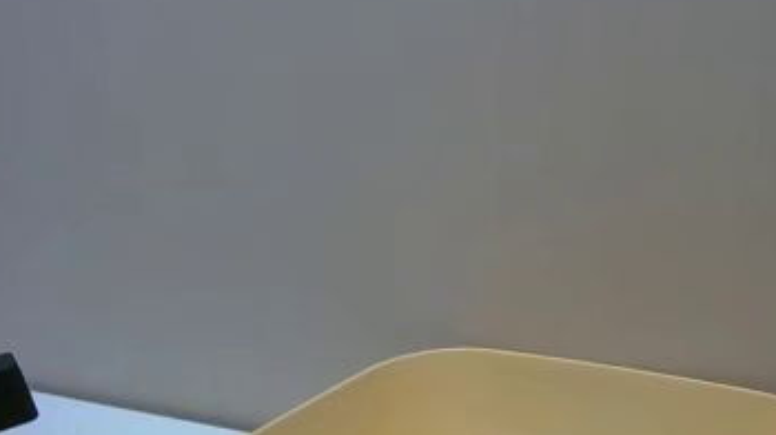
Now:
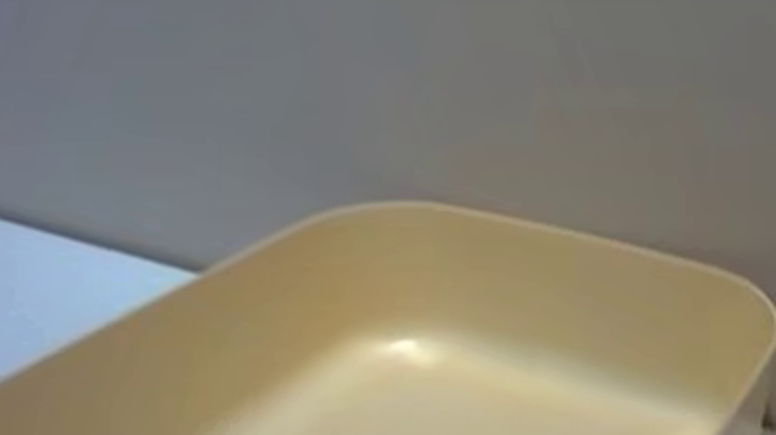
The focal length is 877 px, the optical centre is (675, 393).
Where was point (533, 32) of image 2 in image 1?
[596, 194]
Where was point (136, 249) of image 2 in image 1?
[171, 410]
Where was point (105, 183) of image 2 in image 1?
[149, 347]
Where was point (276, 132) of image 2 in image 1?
[335, 291]
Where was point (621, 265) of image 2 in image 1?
[671, 394]
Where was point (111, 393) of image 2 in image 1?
out of view
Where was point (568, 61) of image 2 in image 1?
[627, 217]
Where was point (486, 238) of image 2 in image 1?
[540, 378]
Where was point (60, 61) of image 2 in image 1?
[125, 236]
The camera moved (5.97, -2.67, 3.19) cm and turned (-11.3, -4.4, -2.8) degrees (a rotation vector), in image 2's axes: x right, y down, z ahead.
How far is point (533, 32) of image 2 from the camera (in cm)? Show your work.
In image 1: (596, 194)
Lens distortion: small
Corrected for the turn = (596, 194) rotated by (11.3, 4.4, 2.8) degrees = (676, 0)
Disparity in x = 676 − 533 = 143 px
Pixels from centre = 676 − 675 = 1 px
Depth = (focal length × move right − pixels from centre × move ahead) ÷ disparity = (877 × 5.97 − 1 × 3.19) ÷ 143 = (5235.69 − 3.19) ÷ 143 = 5232.5 ÷ 143 = 36.6 cm
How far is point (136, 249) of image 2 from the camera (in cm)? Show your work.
In image 1: (171, 410)
Lens distortion: small
Corrected for the turn = (171, 410) rotated by (11.3, 4.4, 2.8) degrees = (253, 215)
Disparity in x = 253 − 136 = 117 px
Pixels from centre = 253 − 675 = -422 px
Depth = (focal length × move right − pixels from centre × move ahead) ÷ disparity = (877 × 5.97 − (-422) × 3.19) ÷ 117 = (5235.69 − (-1346.18)) ÷ 117 = 6581.87 ÷ 117 = 56.3 cm
